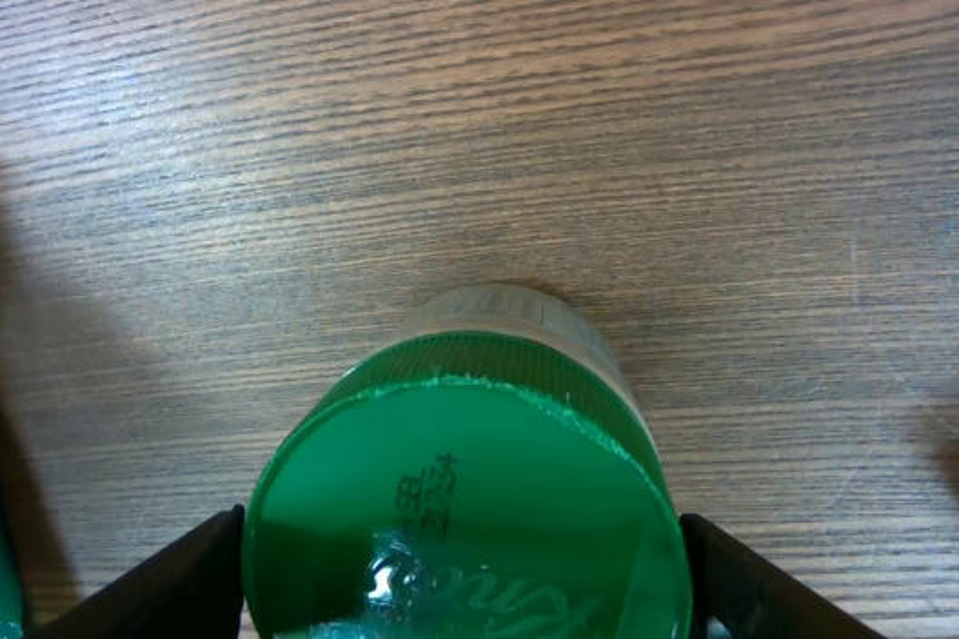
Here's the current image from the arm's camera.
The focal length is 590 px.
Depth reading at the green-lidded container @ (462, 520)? Close to 8.0 cm.
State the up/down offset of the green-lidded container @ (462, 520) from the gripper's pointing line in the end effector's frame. Shift 1.4 cm up to line up.
